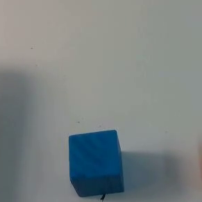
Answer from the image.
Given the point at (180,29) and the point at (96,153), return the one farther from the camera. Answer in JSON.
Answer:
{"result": "point at (180,29)"}
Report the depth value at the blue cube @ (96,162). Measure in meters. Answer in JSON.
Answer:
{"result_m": 0.400}
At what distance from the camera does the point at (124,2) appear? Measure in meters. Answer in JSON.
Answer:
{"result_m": 0.577}
